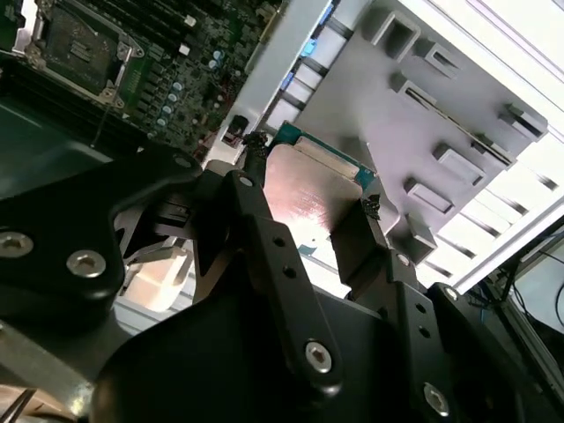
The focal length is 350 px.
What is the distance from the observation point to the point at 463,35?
31.7 cm

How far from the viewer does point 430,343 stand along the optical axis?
0.266ft

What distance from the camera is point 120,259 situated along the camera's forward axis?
0.222 feet

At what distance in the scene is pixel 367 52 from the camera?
0.326 m

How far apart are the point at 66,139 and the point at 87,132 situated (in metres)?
0.024

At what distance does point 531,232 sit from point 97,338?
49.5 cm

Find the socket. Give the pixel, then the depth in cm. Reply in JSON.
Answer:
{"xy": [74, 48], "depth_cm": 32.2}

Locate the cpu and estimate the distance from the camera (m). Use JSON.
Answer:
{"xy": [314, 199], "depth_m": 0.146}

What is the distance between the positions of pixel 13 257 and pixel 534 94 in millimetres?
427

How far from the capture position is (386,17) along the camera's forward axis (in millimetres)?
279

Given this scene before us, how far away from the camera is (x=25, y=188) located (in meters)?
0.290

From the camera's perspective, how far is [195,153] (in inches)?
14.62

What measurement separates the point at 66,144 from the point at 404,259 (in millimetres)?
368

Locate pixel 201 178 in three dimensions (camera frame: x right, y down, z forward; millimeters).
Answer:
(-25, -10, 109)

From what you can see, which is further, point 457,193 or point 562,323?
point 562,323

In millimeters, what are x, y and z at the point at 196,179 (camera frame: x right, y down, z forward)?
(-25, -9, 105)

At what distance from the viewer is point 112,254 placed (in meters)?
0.068

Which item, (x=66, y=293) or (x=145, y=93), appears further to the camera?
(x=145, y=93)

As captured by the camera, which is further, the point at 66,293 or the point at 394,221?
the point at 394,221
